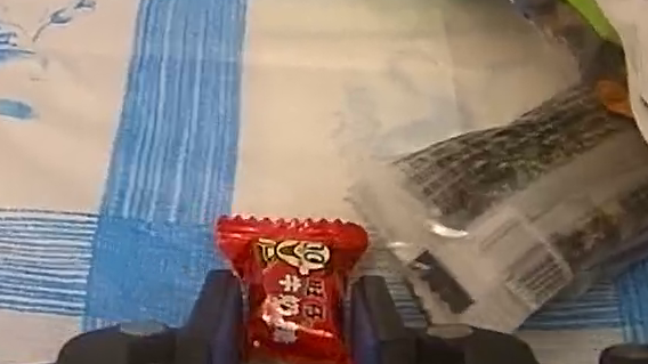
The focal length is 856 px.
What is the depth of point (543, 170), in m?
0.170
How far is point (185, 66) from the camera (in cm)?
21.4
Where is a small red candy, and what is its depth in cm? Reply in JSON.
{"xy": [293, 303], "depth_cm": 14.8}
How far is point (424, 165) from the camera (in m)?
0.173
